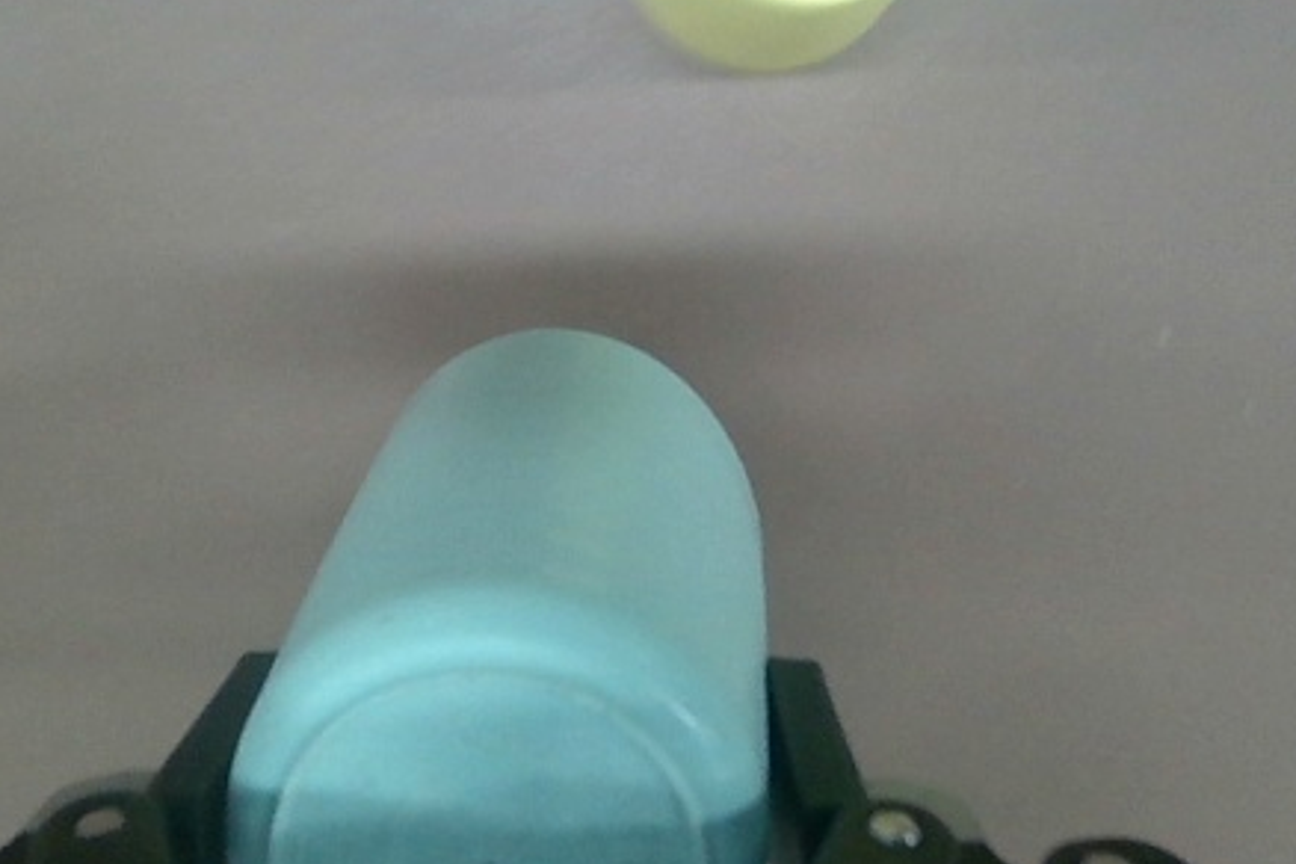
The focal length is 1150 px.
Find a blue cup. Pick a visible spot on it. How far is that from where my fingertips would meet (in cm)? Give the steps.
Where the fingertips would meet: at (538, 711), depth ≈ 16.4 cm
Blue cup: at (498, 770), depth ≈ 11.4 cm
Forward = object depth - fingertip depth = 11.4 - 16.4 = -5.0 cm
Right of the fingertips ≈ -0.1 cm
Down from the fingertips ≈ -1.2 cm
Straight-line distance = √(forward² + right² + down²) = √((-5.0)² + (-0.1)² + (-1.2)²) = 5.1 cm
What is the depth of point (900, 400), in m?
0.312
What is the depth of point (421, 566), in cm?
12.3
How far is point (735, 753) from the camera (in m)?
0.116
